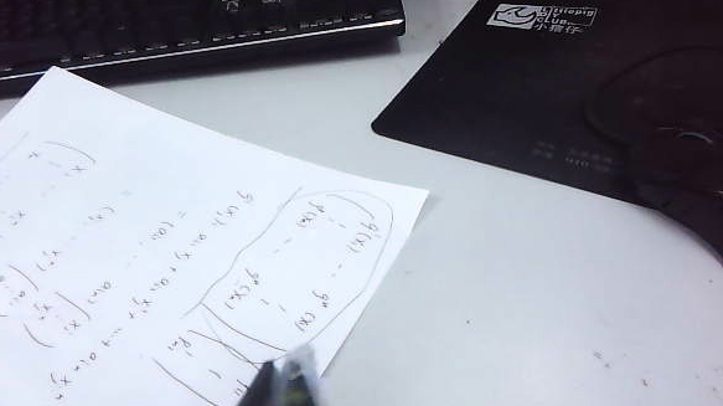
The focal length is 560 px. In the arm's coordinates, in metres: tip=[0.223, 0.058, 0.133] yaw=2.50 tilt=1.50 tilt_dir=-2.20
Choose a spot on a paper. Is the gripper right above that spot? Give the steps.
Paper: pixel (154, 263)
Where the gripper would land: below the picture
Offset right in the picture ≈ -0.099 m
Offset up in the picture ≈ 0.137 m
Picture right, in the arm's axes = (cos(yaw), sin(yaw)) = (cos(2.50), sin(2.50)) = (-0.801, 0.598)
Picture up, in the arm's axes = (-sin(yaw), cos(yaw)) = (-0.598, -0.801)
Move = offset right × picture right + offset up × picture up = -0.099 × (-0.801, 0.598) + 0.137 × (-0.598, -0.801) = (-0.003, -0.169) m
Target = tip + move = (0.223, 0.058) + (-0.003, -0.169) = (0.220, -0.111) m
Distance to move = √((-0.003)² + (-0.169)²) = 0.169 m
Lined up (within 0.02 m)? 0.169 ≥ 0.02, so no
